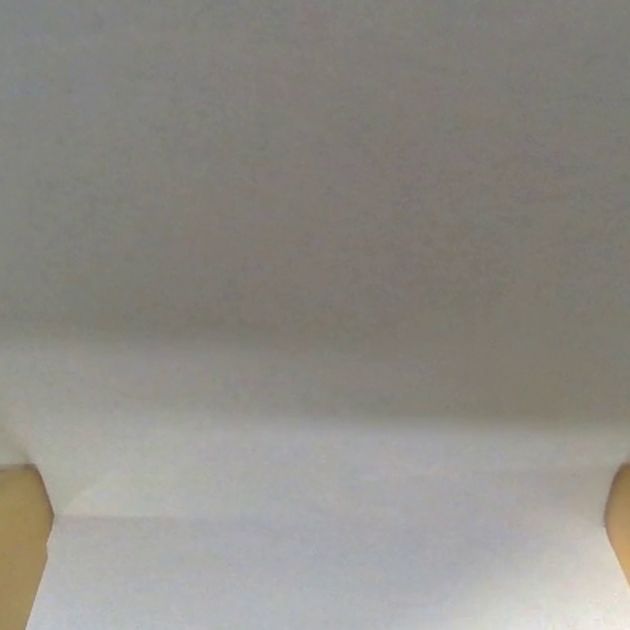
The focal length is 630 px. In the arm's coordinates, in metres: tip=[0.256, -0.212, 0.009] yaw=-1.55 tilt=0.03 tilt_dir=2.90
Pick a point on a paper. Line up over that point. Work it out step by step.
Paper: at (313, 198)
Going straight down, the gripper lands at: (329, 498)
Error right in the image ≈ -0.001 m
Error up in the image ≈ 0.049 m
Image right, in the arm's axes = (cos(yaw), sin(yaw)) = (cos(-1.55), sin(-1.55)) = (0.021, -1.000)
Image up, in the arm's axes = (-sin(yaw), cos(yaw)) = (1.000, 0.021)
Move = error right × image right + error up × image up = -0.001 × (0.021, -1.000) + 0.049 × (1.000, 0.021) = (0.049, 0.002) m
Goal = tip + move = (0.256, -0.212) + (0.049, 0.002) = (0.305, -0.210) m
Distance to move = √(0.049² + 0.002²) = 0.049 m
Lined up before moving (within 0.02 m)? 0.049 ≥ 0.02, so no
